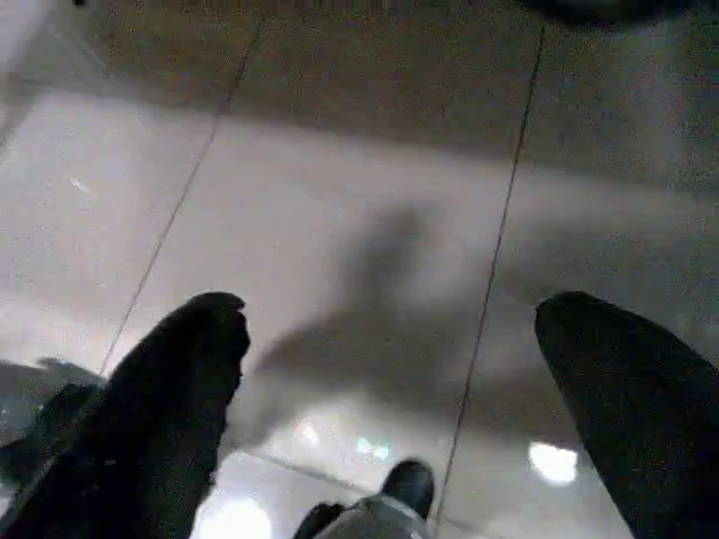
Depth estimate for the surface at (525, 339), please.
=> about 44.5 centimeters
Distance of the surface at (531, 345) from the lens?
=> about 44.3 centimeters
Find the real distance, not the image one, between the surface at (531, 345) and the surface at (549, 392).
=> about 4.8 centimeters
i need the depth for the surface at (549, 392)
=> about 43.2 centimeters
